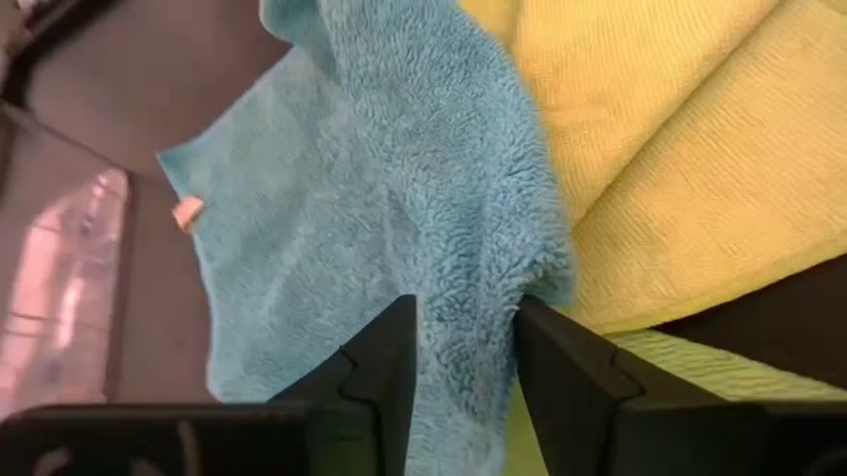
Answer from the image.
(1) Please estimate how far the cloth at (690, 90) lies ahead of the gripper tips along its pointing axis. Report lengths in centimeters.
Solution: 7.2
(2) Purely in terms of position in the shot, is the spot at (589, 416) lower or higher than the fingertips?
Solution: lower
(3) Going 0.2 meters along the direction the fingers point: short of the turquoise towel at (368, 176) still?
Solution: no
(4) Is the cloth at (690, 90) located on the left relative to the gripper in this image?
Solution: no
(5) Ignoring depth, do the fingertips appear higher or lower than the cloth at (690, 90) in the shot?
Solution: lower
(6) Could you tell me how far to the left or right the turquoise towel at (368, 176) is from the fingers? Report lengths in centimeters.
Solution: left 4.1
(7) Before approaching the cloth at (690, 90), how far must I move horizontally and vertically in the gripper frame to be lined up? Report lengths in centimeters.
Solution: right 8.8, up 5.5
